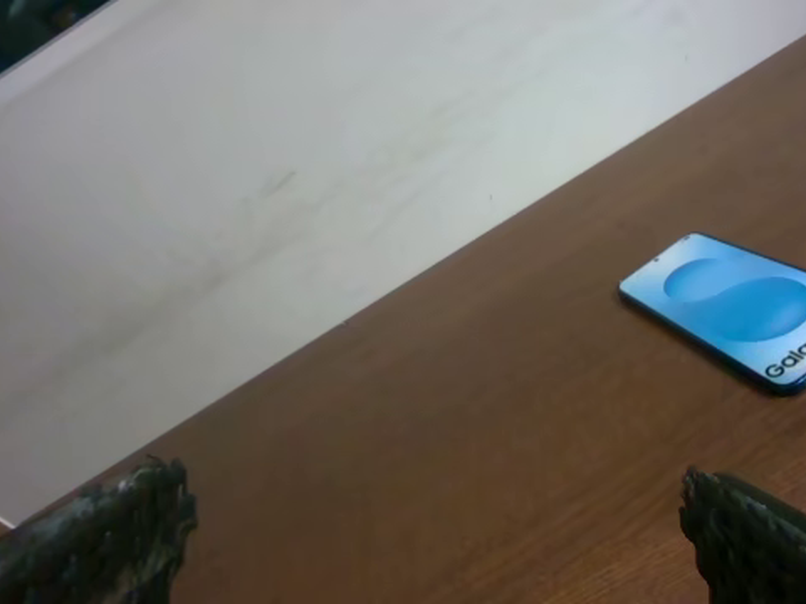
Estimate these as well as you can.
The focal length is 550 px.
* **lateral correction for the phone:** Right.
